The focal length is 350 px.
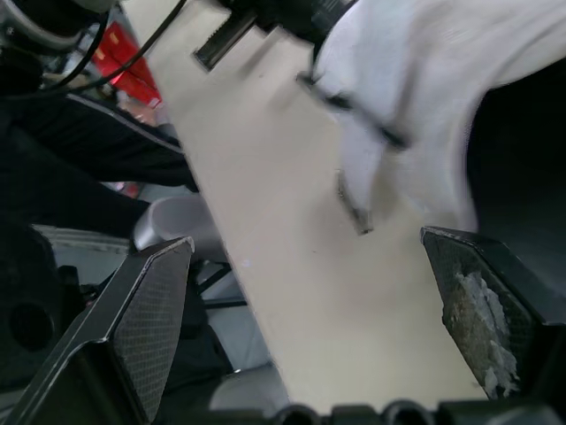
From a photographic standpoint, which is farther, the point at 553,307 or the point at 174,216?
the point at 174,216

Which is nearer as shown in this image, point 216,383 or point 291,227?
point 291,227

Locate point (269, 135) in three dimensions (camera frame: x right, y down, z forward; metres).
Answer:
(-0.010, -0.053, 0.233)

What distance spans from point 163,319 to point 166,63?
0.996ft

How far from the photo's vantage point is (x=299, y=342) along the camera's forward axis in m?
0.180

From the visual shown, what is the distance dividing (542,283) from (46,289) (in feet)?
0.910

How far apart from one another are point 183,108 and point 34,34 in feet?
0.366

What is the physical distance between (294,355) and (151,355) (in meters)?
0.121

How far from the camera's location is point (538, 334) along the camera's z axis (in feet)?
0.190

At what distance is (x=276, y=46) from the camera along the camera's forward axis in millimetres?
250

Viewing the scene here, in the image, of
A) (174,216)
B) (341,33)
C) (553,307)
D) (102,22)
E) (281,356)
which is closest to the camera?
(553,307)

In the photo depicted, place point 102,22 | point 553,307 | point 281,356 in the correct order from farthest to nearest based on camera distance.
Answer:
point 102,22 → point 281,356 → point 553,307

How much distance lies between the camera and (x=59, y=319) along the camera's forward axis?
237mm

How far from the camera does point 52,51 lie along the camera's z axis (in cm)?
26.8

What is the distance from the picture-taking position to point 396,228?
0.530ft

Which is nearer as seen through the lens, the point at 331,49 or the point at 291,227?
the point at 331,49

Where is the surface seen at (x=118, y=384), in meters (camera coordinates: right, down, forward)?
(-0.030, 0.031, 0.061)

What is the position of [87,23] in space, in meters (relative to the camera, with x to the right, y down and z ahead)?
(-0.148, -0.144, 0.259)

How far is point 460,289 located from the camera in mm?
81

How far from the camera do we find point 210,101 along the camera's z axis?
10.85 inches

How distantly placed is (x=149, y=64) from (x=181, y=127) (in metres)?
0.101

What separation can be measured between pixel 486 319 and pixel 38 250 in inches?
10.97

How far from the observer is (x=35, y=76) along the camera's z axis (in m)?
0.283
